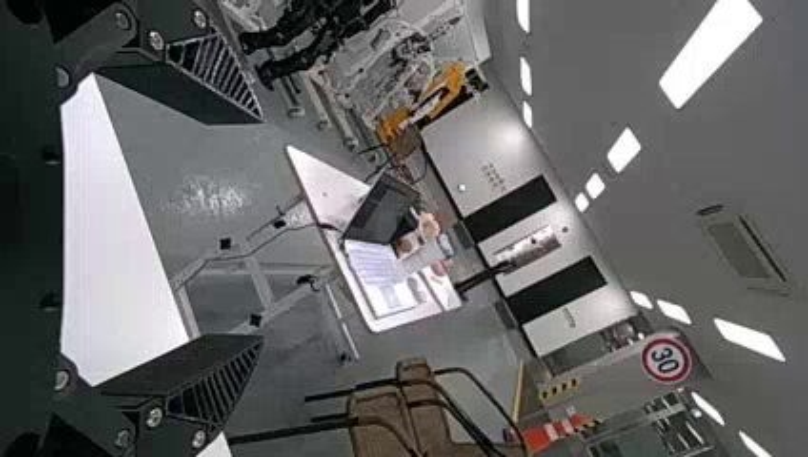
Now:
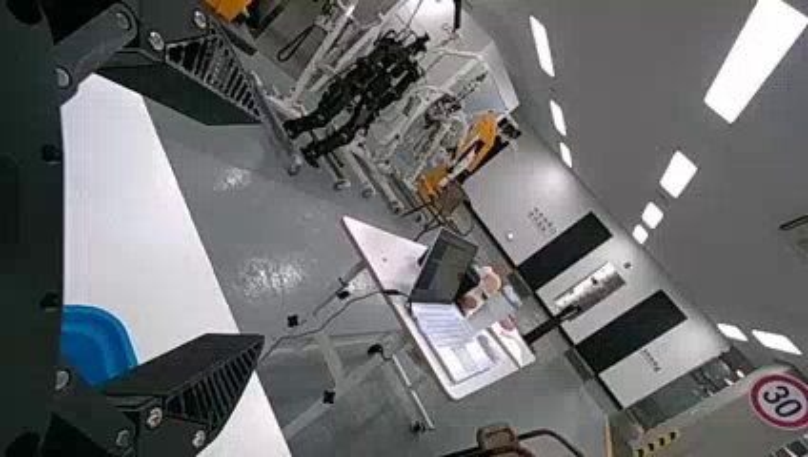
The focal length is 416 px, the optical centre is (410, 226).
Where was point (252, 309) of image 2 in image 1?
[184, 228]
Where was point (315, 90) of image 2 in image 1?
[277, 4]
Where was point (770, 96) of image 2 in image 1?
[716, 88]
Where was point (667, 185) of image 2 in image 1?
[613, 159]
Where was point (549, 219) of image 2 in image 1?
[501, 176]
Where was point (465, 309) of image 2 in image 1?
[400, 251]
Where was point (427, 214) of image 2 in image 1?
[382, 155]
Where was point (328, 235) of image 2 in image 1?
[274, 161]
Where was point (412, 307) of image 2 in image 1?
[345, 243]
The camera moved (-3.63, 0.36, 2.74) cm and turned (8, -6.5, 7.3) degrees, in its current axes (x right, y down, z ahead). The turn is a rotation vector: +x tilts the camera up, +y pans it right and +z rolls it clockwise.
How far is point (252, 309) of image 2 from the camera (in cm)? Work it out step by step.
Same point in image 1: (184, 228)
Lens distortion: small
With the camera's turn undone = (184, 228) rotated by (-8, 6.5, -7.3) degrees = (245, 310)
Shift in x = 245 - 252 = -7 px, too small to triangulate
Estimated depth ≈ 175.2 cm
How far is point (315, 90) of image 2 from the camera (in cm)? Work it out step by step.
Same point in image 1: (277, 4)
Lens distortion: small
With the camera's turn undone = (277, 4) rotated by (-8, 6.5, -7.3) degrees = (312, 93)
Shift in x = 312 - 315 = -3 px, too small to triangulate
Estimated depth ≈ 411.2 cm
